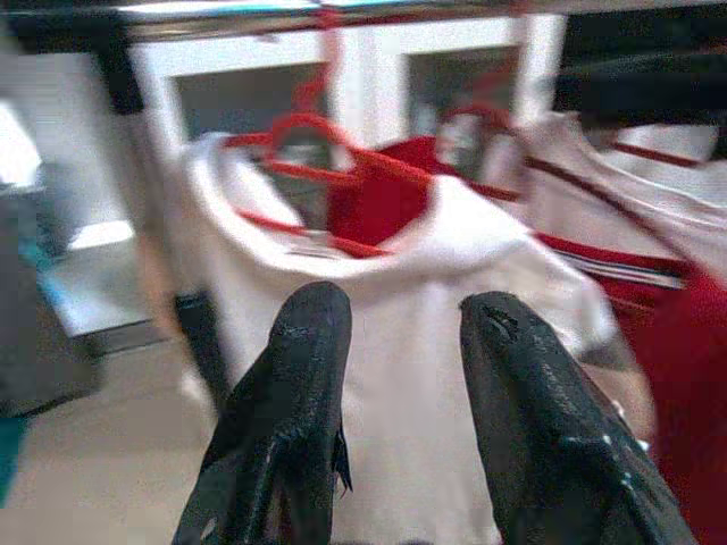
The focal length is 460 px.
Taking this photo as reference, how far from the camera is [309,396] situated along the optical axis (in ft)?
0.212

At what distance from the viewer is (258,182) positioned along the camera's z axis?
32.7 centimetres

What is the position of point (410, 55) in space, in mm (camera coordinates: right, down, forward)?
(73, -368, 786)

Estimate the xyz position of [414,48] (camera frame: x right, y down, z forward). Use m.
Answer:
(0.077, -0.371, 0.767)

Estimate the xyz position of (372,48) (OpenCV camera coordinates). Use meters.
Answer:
(0.007, -0.360, 0.744)

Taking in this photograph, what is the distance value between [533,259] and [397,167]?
87 mm

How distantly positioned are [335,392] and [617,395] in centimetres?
22.7

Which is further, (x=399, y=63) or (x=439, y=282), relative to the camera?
(x=399, y=63)

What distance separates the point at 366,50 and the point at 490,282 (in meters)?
0.615

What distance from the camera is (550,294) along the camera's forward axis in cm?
23.8

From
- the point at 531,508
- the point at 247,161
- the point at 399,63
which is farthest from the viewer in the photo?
the point at 399,63

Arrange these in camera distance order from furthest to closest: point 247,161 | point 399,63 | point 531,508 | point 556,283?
point 399,63, point 247,161, point 556,283, point 531,508

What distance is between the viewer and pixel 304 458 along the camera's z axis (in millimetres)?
61

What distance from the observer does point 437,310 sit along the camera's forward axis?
0.883 feet

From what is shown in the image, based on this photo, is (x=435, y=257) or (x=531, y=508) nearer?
(x=531, y=508)

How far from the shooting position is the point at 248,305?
0.328 meters

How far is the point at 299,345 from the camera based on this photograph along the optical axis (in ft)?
0.241

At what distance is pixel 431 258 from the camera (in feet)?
0.818

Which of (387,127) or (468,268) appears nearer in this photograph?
(468,268)

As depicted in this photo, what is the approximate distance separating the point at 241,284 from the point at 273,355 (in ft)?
0.847

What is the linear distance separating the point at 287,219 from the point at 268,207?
0.016 metres

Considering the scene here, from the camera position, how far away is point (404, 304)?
276mm
